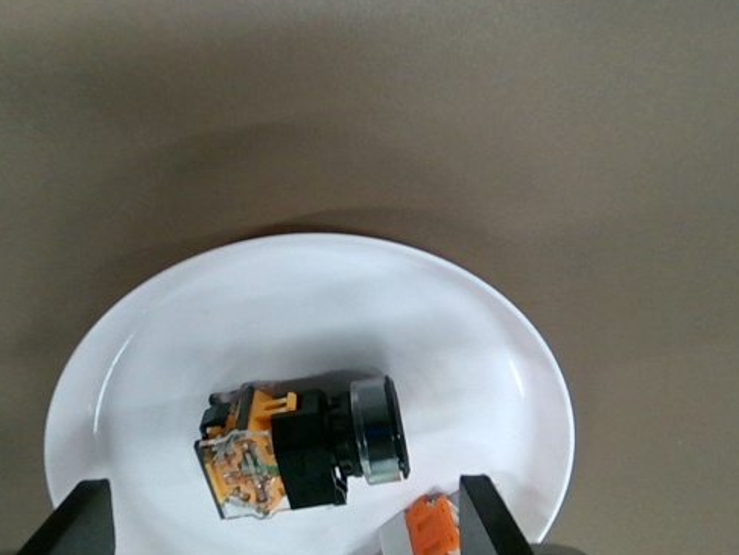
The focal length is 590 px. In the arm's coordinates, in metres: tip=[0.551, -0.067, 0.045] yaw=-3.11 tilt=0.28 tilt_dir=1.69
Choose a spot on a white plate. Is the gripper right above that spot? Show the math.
White plate: at (169, 348)
Going straight down, the gripper lands at: (287, 426)
Offset right in the image ≈ -0.040 m
Offset up in the image ≈ 0.017 m
Image right, in the arm's axes = (cos(yaw), sin(yaw)) = (cos(-3.11), sin(-3.11)) = (-1.000, -0.032)
Image up, in the arm's axes = (-sin(yaw), cos(yaw)) = (0.032, -1.000)
Move = offset right × image right + offset up × image up = -0.040 × (-1.000, -0.032) + 0.017 × (0.032, -1.000) = (0.041, -0.016) m
Target = tip + move = (0.551, -0.067) + (0.041, -0.016) = (0.592, -0.083) m
Length of the move = √(0.041² + (-0.016)²) = 0.044 m
Lined up (within 0.02 m)? 0.044 ≥ 0.02, so no
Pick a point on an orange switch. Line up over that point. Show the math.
Orange switch: at (300, 446)
Going straight down, the gripper lands at: (287, 426)
Offset right in the image ≈ 0.004 m
Offset up in the image ≈ -0.004 m
Image right, in the arm's axes = (cos(yaw), sin(yaw)) = (cos(-3.11), sin(-3.11)) = (-1.000, -0.032)
Image up, in the arm's axes = (-sin(yaw), cos(yaw)) = (0.032, -1.000)
Move = offset right × image right + offset up × image up = 0.004 × (-1.000, -0.032) + (-0.004) × (0.032, -1.000) = (-0.004, 0.004) m
Target = tip + move = (0.551, -0.067) + (-0.004, 0.004) = (0.547, -0.063) m
Length of the move = √((-0.004)² + 0.004²) = 0.006 m
Lined up to begin with (within 0.02 m)? 0.006 < 0.02, so yes
